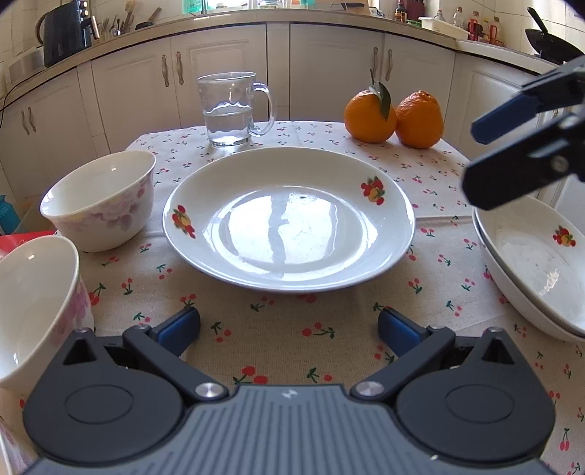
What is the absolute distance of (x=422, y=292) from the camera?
16.6cm

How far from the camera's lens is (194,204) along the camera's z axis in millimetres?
205

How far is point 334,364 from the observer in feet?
0.427

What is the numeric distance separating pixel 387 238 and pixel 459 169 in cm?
24.7

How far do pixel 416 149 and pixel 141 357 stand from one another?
42.0 centimetres

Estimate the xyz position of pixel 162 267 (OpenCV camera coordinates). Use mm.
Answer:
(-90, 15, 177)

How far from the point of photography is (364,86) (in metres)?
0.948

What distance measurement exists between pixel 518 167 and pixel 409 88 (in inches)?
46.53

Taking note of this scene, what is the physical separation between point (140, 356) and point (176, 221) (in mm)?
120

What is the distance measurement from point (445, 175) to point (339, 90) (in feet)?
2.765

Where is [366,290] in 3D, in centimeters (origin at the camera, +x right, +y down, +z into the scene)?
(4.9, 2.9, 16.7)

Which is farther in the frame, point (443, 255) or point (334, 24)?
point (334, 24)

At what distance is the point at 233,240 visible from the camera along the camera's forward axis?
0.658ft

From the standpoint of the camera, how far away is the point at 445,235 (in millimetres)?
211

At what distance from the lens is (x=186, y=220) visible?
190 millimetres

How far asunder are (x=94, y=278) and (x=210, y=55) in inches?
38.93

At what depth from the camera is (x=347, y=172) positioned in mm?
240

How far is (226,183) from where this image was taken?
0.234m

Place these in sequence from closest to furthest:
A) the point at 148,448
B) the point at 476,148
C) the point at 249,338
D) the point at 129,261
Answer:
the point at 148,448 < the point at 249,338 < the point at 129,261 < the point at 476,148

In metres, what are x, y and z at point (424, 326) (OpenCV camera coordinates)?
(0.082, 0.049, 0.146)

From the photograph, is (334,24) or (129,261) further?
(334,24)

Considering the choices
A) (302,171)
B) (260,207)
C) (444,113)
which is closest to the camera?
(260,207)
